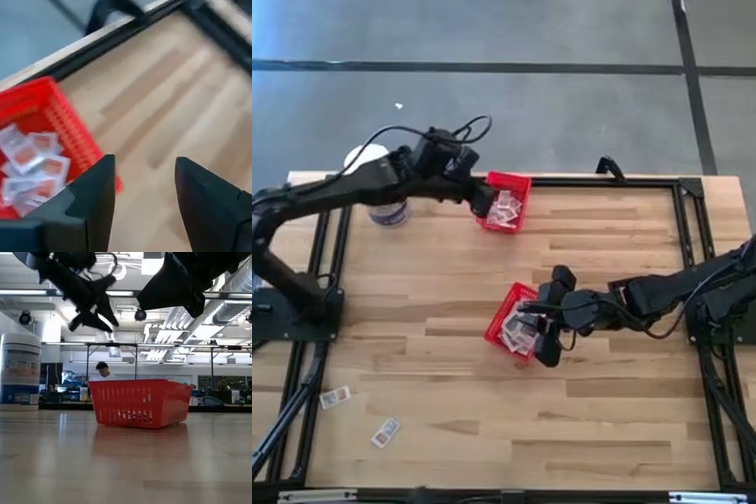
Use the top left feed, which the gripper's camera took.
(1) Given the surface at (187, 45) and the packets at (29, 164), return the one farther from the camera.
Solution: the surface at (187, 45)
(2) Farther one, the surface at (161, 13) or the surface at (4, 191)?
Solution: the surface at (161, 13)
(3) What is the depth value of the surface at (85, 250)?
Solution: roughly 5.2 centimeters
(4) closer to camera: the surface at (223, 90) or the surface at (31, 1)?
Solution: the surface at (223, 90)
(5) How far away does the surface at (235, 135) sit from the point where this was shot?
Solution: roughly 44.8 centimeters
